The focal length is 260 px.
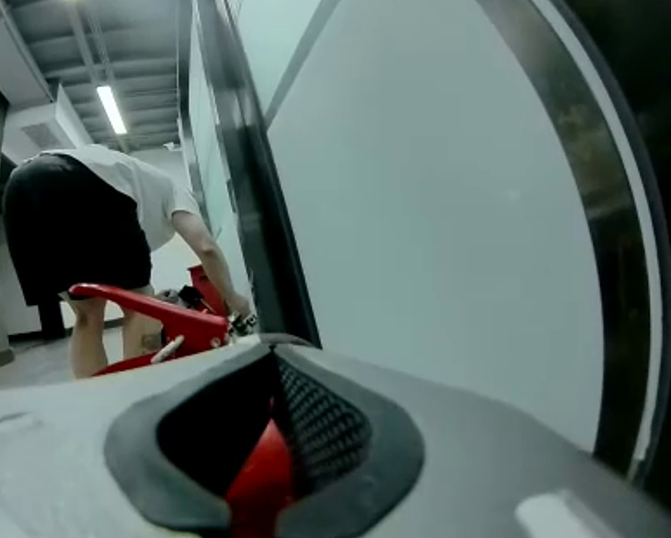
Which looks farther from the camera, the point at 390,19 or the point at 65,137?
the point at 65,137

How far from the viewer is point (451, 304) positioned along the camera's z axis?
31.7 centimetres

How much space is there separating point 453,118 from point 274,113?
479mm

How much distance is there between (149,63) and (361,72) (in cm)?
377.2

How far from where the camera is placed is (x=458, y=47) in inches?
7.81

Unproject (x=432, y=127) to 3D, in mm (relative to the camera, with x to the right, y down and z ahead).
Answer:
(114, -149, 262)

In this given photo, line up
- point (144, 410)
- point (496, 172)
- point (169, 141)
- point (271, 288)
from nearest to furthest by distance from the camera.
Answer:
1. point (144, 410)
2. point (496, 172)
3. point (271, 288)
4. point (169, 141)

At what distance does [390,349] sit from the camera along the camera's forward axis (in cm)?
43.8

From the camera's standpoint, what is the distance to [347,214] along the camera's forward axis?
1.440 ft

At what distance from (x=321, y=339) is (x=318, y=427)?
57.9 centimetres

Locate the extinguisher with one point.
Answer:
(262, 472)

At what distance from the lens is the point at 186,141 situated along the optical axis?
2.636 meters

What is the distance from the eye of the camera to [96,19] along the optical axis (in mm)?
1183

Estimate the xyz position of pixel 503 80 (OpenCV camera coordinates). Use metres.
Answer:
(0.160, -0.154, 0.184)

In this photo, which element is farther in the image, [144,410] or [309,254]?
[309,254]

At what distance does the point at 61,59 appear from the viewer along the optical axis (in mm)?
1357

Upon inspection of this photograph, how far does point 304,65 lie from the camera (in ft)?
1.320

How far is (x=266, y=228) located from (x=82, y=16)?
130.20 inches
